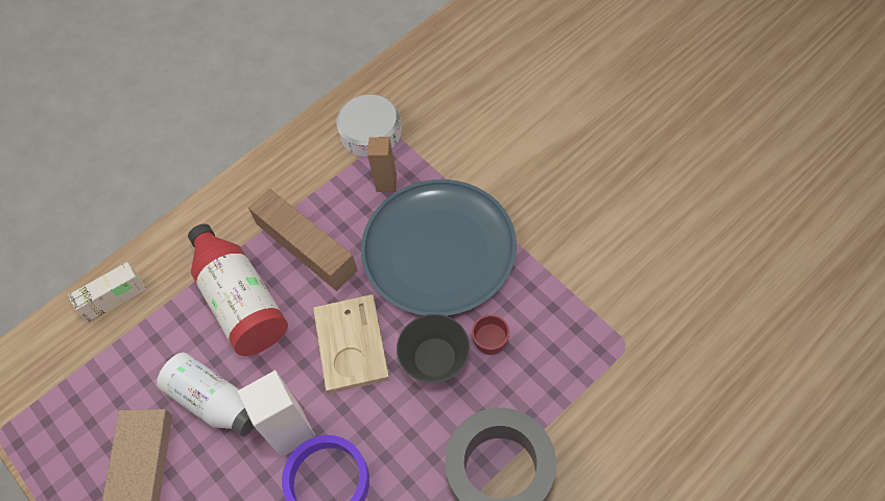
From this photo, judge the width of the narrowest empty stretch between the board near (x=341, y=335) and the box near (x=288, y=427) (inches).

1.3

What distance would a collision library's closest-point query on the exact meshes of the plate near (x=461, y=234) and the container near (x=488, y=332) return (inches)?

0.7

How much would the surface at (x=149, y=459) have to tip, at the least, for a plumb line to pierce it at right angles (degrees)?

0

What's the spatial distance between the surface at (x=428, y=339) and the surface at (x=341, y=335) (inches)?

4.0

